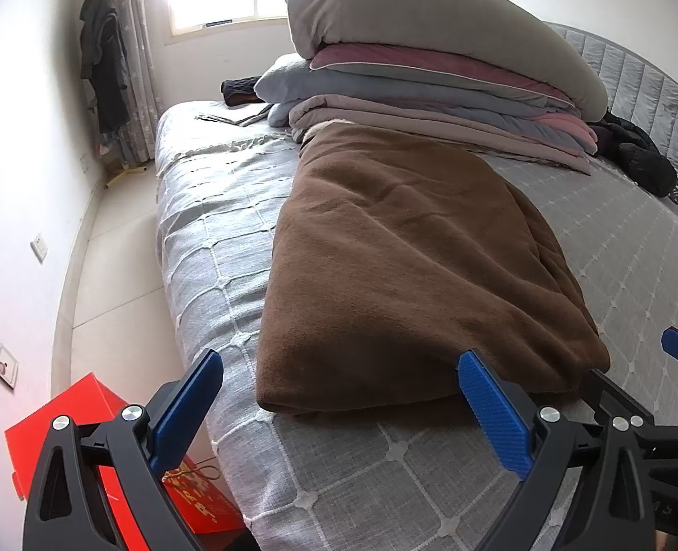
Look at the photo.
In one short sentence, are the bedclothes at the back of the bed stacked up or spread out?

They are stacked up in a pile.

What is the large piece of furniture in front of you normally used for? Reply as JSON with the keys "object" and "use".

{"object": "bed", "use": "sleeping or resting on"}

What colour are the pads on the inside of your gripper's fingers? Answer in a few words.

Blue.

Of pixel [430, 28] and the large brown fleece garment at pixel [412, 263], which is a longer way from the camera?

pixel [430, 28]

